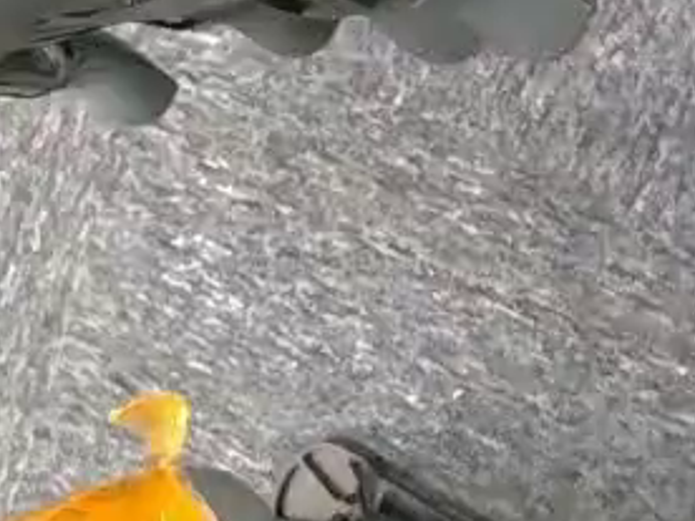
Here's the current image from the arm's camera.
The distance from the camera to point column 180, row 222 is 0.755 meters.
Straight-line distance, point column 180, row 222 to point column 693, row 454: 0.370 meters.
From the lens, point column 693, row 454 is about 0.618 meters away.
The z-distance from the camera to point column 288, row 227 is 0.718 meters.
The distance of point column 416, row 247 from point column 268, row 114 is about 0.135 meters.
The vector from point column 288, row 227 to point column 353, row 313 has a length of 0.072 meters.
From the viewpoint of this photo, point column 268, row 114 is 0.716 meters away.
